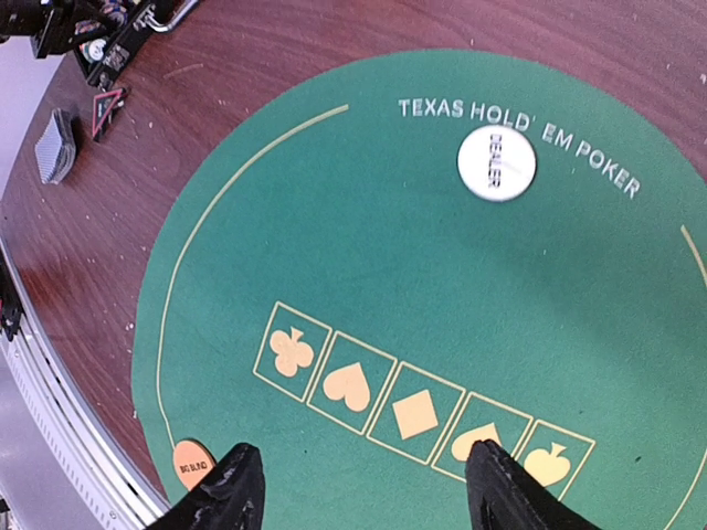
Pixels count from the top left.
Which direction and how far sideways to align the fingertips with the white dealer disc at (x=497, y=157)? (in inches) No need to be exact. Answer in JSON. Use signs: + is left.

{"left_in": -3}

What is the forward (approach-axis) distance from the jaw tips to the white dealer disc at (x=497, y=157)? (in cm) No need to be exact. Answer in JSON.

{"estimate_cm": 15}

